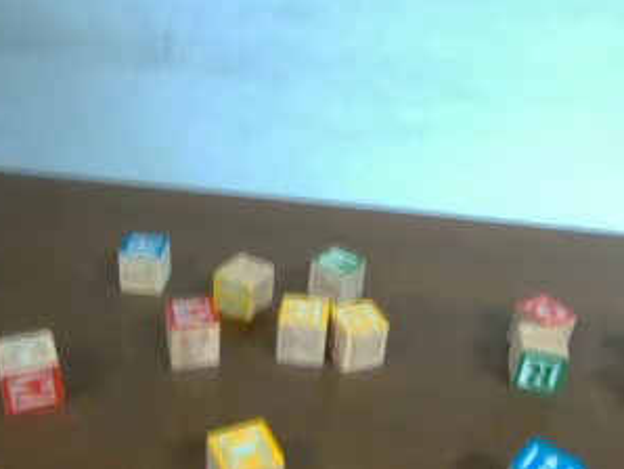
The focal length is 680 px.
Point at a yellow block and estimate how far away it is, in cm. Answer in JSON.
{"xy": [248, 455], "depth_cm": 32.7}
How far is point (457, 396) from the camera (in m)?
0.43
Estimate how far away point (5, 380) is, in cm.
36.0
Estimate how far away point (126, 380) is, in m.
0.41
